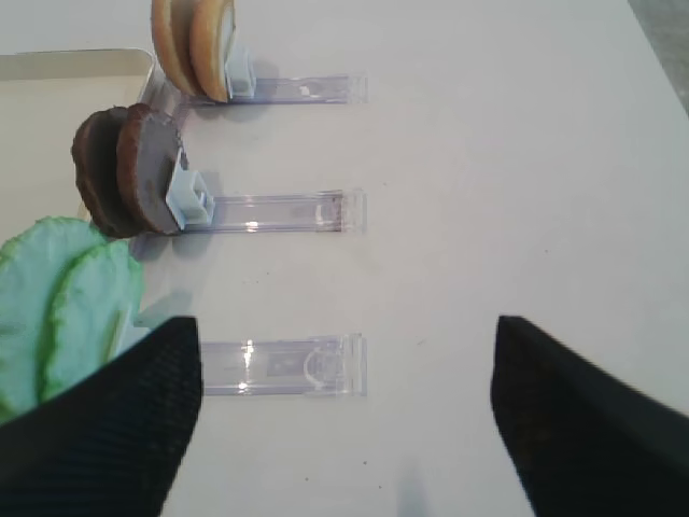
Input: Judge whether the point at (510,97) lies more than 19 cm away from the camera.
Output: yes
Input: Can you measure the point at (141,369) to the point at (510,97)? Roughly is fine.
Output: 44 cm
Input: Distance of the point at (55,374) from camera < 14 cm?
Output: no
Input: what is distance of the point at (86,273) to the camera
Roughly is fine.
Output: 27 cm
Input: What's the camera depth reading for the point at (73,33)? Roughly is fine.
Output: 53 cm
Input: Report the depth value at the point at (18,452). Roughly is fine.
Output: 7 cm
Input: Tell me the distance between the camera and the point at (141,369). Roughly is fine.
Output: 9 cm
